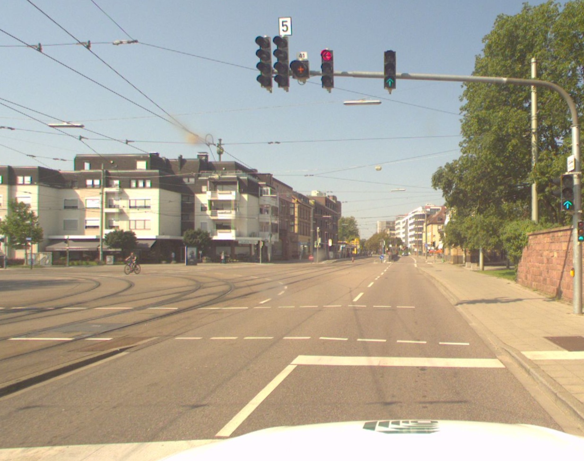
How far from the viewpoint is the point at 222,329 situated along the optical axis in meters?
9.77

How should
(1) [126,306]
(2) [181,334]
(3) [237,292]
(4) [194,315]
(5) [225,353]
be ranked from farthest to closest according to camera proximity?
(3) [237,292]
(1) [126,306]
(4) [194,315]
(2) [181,334]
(5) [225,353]

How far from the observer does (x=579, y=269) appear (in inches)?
420

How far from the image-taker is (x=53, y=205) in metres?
70.4

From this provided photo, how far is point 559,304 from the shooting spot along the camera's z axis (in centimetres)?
1088

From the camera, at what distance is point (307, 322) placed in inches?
388

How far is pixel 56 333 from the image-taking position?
10.4 metres

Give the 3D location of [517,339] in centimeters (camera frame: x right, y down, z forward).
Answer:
(370, 179, 690)

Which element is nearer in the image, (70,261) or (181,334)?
(181,334)

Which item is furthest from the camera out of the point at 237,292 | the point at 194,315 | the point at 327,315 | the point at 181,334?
the point at 237,292

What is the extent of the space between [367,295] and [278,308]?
156 inches

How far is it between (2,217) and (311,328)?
6886 cm

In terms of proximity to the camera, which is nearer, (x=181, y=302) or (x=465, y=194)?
(x=181, y=302)

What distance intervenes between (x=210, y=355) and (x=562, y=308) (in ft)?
27.5

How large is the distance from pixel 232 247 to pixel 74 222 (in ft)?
67.0

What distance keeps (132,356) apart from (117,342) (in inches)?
60.7

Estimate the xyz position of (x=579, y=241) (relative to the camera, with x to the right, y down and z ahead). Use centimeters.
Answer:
(634, 22, 902)

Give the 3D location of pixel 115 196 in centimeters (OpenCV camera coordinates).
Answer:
(-2257, -438, 6869)

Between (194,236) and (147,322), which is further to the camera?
(194,236)

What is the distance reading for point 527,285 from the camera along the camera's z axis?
50.7 ft

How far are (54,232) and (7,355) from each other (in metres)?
67.4

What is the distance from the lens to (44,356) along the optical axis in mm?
8010

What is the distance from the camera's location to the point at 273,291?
19.4 m
